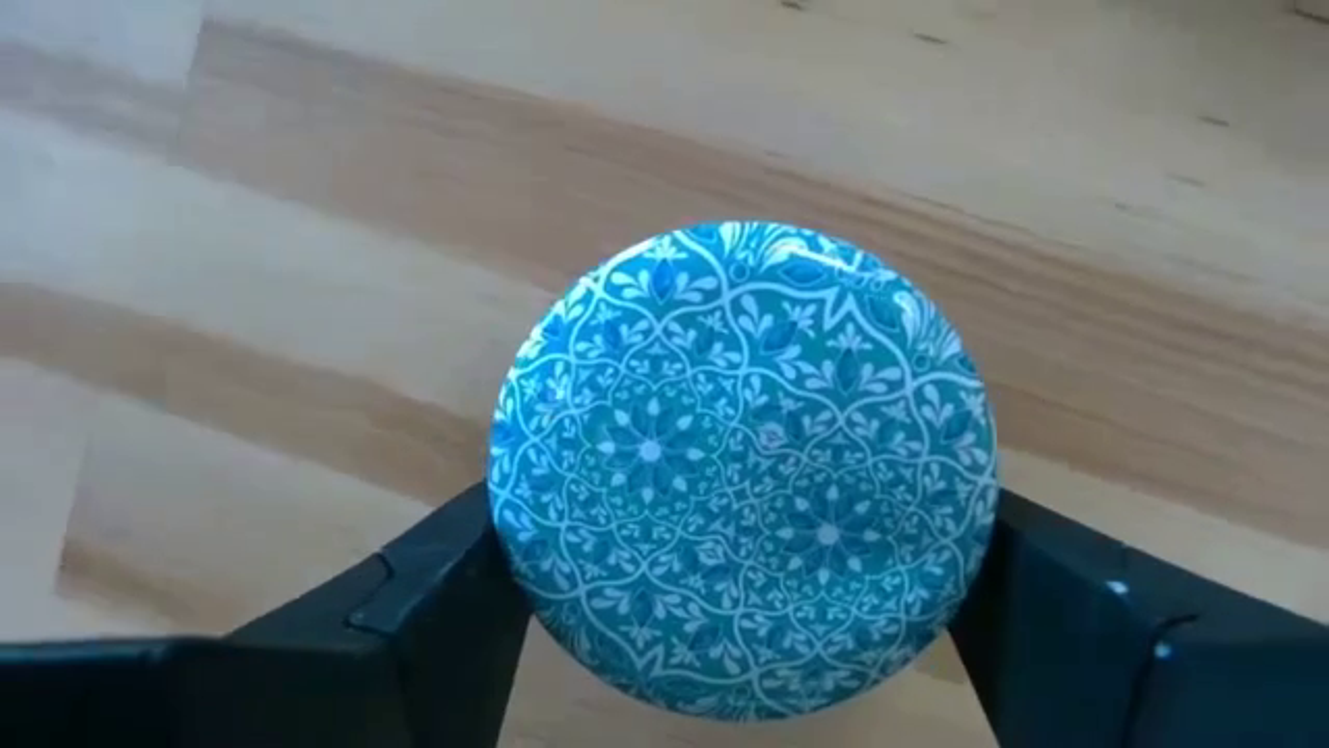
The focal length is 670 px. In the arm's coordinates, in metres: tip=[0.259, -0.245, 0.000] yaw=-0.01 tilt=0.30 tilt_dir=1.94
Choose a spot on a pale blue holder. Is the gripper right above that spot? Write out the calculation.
Pale blue holder: at (744, 474)
Going straight down, the gripper lands at: (742, 488)
Offset right in the picture: about 0.001 m
Offset up in the picture: about 0.009 m
Picture right, in the arm's axes = (cos(yaw), sin(yaw)) = (cos(-0.01), sin(-0.01)) = (1.000, -0.010)
Picture up, in the arm's axes = (-sin(yaw), cos(yaw)) = (0.010, 1.000)
Move = offset right * picture right + offset up * picture up = 0.001 * (1.000, -0.010) + 0.009 * (0.010, 1.000) = (0.001, 0.009) m
New position = tip + move = (0.259, -0.245) + (0.001, 0.009) = (0.260, -0.236) m
Distance to move = sqrt(0.001^2 + 0.009^2) = 0.009 m
Lined up (within 0.02 m)? 0.009 < 0.02, so yes
